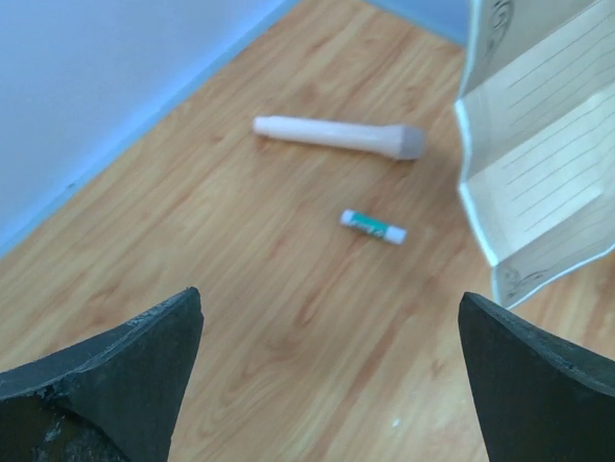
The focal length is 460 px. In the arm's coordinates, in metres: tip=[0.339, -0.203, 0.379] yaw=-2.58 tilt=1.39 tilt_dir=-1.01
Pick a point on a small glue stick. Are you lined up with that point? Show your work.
Small glue stick: pixel (376, 228)
Spot straight below the gripper: (325, 436)
Gap right in the image ≈ 0.060 m
Gap up in the image ≈ 0.241 m
Image right, in the arm's axes = (cos(yaw), sin(yaw)) = (cos(-2.58), sin(-2.58)) = (-0.846, -0.533)
Image up, in the arm's axes = (-sin(yaw), cos(yaw)) = (0.533, -0.846)
Move = gap right × image right + gap up × image up = 0.060 × (-0.846, -0.533) + 0.241 × (0.533, -0.846) = (0.078, -0.236) m
Target = tip + move = (0.339, -0.203) + (0.078, -0.236) = (0.417, -0.439) m
Distance to move = √(0.078² + (-0.236)²) = 0.249 m
Lined up (within 0.02 m)? 0.249 ≥ 0.02, so no
